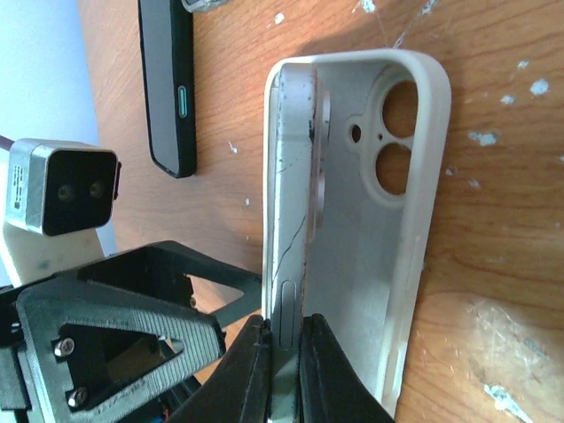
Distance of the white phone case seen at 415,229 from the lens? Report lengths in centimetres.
Around 9.2cm.
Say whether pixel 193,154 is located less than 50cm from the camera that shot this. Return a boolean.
True
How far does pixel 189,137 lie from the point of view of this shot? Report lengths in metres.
About 0.230m from the camera.
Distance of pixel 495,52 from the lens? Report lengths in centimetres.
It's about 8.2cm away.
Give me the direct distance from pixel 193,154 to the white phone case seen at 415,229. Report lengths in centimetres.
That's roughly 17.9cm.
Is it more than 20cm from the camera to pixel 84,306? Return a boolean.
False
